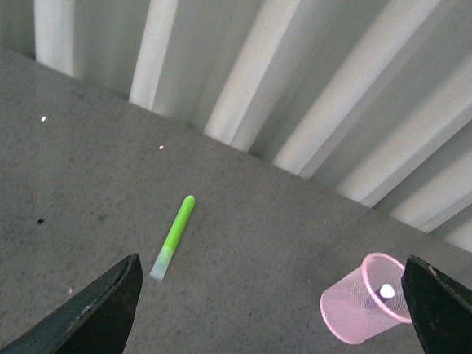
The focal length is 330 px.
hand lateral shift for the pink cup - 0.13 meters right
the pink cup vertical misalignment, end effector frame - 0.24 meters down
end effector to the pink cup axial - 0.19 meters
